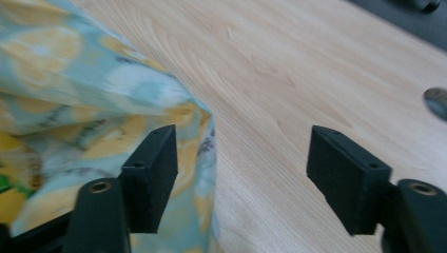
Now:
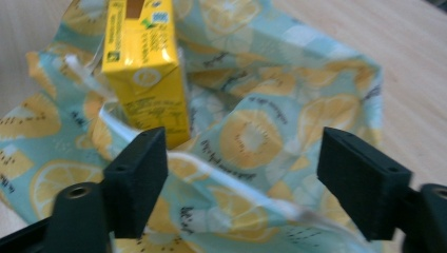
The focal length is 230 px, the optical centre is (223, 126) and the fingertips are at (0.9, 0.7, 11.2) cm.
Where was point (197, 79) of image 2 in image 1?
[51, 134]
